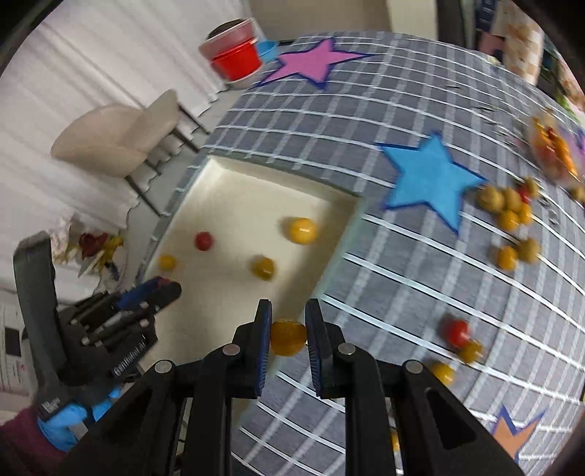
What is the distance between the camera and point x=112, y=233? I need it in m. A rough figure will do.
1.27 metres.

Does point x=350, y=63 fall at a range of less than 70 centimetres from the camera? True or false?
True.

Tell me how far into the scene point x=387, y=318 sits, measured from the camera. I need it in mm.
174 millimetres.

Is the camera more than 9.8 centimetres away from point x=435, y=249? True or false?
True.

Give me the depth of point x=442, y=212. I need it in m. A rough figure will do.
0.18 metres.

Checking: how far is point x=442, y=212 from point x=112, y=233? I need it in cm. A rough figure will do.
180 centimetres.

